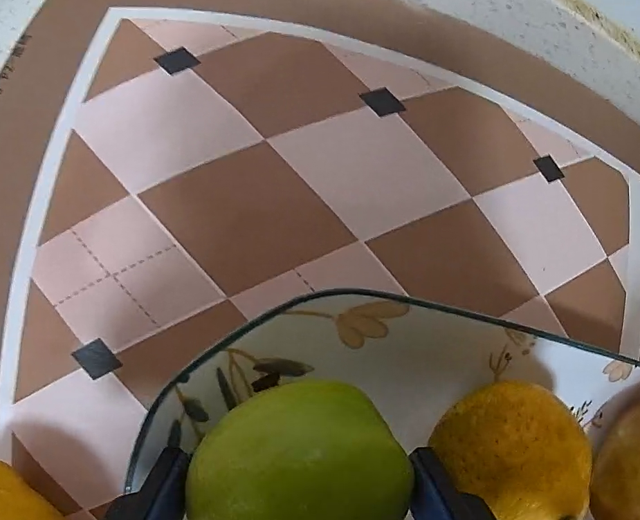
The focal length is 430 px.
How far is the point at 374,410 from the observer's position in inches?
4.19

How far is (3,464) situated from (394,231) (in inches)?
6.69

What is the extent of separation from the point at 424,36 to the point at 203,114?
10.7 cm

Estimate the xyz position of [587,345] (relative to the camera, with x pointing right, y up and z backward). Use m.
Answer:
(0.105, -0.028, -0.139)

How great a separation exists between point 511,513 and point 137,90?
19.5 centimetres

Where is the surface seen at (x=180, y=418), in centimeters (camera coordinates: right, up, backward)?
(-4.1, -4.6, -11.3)

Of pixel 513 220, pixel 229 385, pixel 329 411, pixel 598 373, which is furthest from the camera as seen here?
pixel 513 220

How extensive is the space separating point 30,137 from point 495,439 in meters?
0.199

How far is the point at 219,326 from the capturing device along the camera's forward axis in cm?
14.3

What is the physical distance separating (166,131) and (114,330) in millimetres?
77

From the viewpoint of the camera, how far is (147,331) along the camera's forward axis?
0.139 metres

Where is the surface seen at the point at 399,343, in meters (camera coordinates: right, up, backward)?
(0.026, -0.026, -0.133)

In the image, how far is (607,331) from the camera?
174 mm

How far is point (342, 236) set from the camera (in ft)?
0.510

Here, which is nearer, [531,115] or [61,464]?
[61,464]

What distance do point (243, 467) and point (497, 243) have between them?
13.4cm

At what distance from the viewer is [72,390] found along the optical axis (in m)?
0.130

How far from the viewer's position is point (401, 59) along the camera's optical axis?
0.172 metres

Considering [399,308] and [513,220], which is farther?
[513,220]

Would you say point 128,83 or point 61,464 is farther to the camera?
point 128,83

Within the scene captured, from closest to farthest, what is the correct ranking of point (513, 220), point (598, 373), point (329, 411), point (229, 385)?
point (329, 411) < point (229, 385) < point (598, 373) < point (513, 220)

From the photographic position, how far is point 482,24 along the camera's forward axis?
176 millimetres

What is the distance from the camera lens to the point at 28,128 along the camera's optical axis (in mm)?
140
